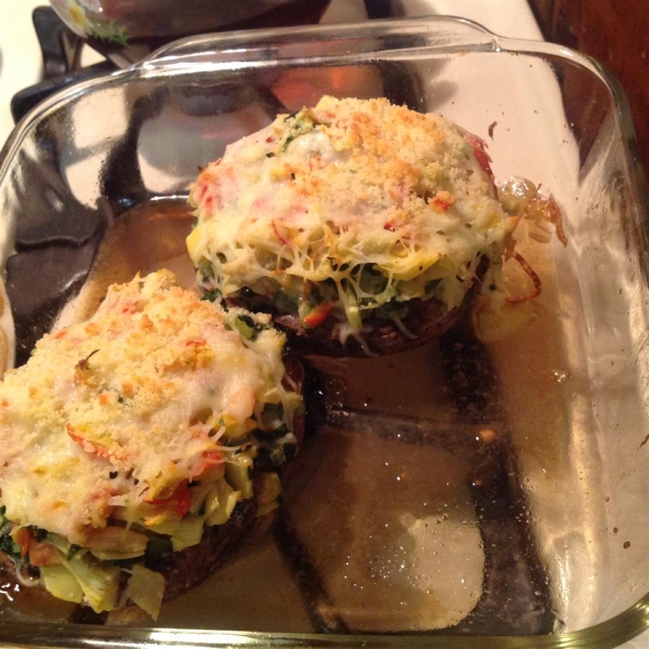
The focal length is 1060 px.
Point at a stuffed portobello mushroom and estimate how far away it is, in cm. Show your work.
Pixel: (349, 226)
Edges: (194, 229), (512, 223)
Size in the image = sqrt((512 - 194)^2 + (229 - 223)^2) = 318 px
Physical size: about 10.0 cm
Distance from the camera = focal length * physical size / size in the image = 1060 * 10.0 / 318 = 33.3 cm
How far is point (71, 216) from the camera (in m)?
0.396
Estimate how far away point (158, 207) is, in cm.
40.6
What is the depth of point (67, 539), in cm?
28.6
